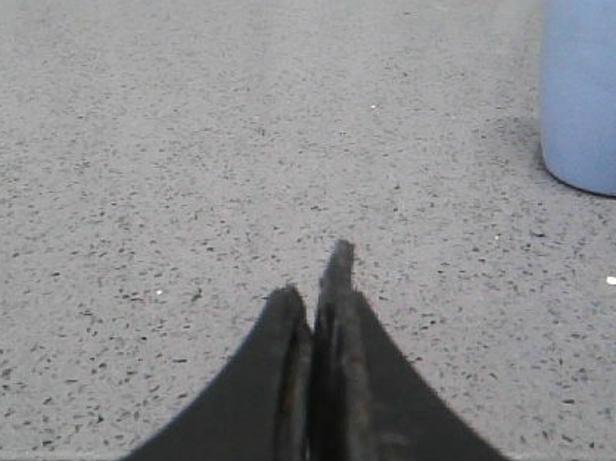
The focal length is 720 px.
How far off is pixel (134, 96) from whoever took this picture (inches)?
16.1 in.
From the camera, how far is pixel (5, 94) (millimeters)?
408 mm.
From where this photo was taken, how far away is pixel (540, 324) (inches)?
9.4 in.
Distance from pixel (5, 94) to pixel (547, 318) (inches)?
12.5 in.
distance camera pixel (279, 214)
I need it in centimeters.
29.7 cm.
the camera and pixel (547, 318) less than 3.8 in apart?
No.
